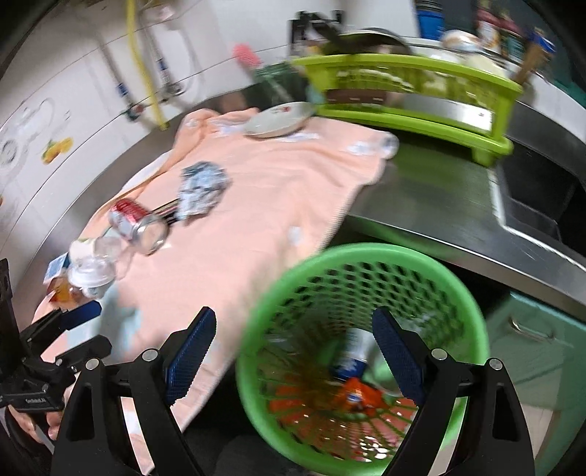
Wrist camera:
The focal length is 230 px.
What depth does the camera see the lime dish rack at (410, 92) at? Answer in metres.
About 0.268 metres.
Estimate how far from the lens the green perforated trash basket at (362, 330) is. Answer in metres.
About 0.375 metres.
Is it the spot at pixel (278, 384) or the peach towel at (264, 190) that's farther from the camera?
The peach towel at (264, 190).
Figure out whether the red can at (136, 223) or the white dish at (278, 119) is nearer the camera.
The red can.
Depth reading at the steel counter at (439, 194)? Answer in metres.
About 0.263 metres.
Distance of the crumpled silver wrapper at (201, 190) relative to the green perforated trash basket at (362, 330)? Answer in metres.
About 0.356 metres.
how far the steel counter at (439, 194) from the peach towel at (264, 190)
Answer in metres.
About 0.258 metres.
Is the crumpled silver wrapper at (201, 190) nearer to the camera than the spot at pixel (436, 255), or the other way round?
The spot at pixel (436, 255).
